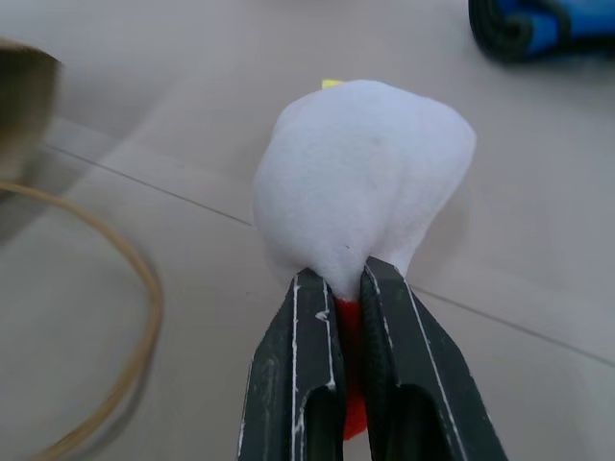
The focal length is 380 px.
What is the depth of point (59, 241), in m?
0.163
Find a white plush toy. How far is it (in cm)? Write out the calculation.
Location: (366, 158)
Opposite edges: (265, 154), (431, 220)
Span in the image = √((431 - 265)² + (220 - 154)²) = 179 px
Real span ≈ 5.0 cm
Depth = focal length × real span / span in the image = 380 × 5.0 / 179 = 10.6 cm
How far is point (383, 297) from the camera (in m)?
0.071
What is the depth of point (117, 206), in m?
0.179
